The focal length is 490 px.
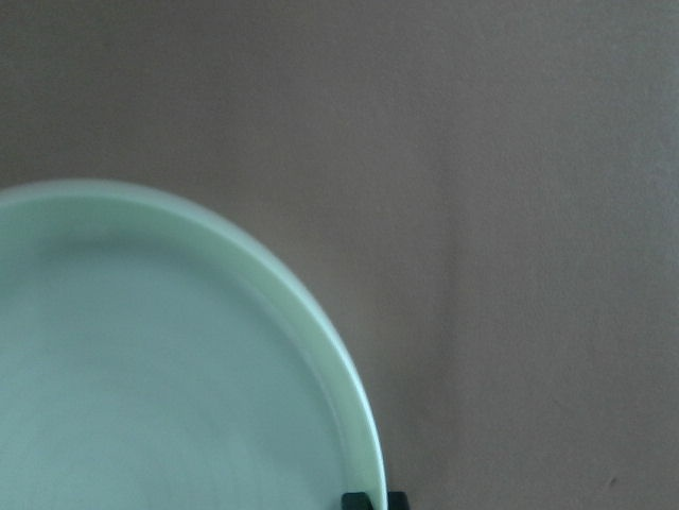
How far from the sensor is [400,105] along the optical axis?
0.17 metres

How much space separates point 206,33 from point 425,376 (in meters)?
0.14

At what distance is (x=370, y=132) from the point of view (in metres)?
0.17

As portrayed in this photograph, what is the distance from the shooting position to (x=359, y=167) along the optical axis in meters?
0.17

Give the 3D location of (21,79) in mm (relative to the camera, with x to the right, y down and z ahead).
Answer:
(-114, -63, 175)

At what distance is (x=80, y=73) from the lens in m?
0.17

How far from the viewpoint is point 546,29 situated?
0.575 ft

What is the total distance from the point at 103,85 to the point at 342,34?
86 mm

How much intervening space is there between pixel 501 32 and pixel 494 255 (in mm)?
79

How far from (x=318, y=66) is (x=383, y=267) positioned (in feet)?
0.24

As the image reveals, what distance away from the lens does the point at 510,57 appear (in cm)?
17.4

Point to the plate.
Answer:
[158,383]

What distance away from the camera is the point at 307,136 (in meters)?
0.17

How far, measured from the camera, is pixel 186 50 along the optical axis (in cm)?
17.2

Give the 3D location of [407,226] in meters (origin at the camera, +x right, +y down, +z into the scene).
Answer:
(0.024, -0.010, 0.170)
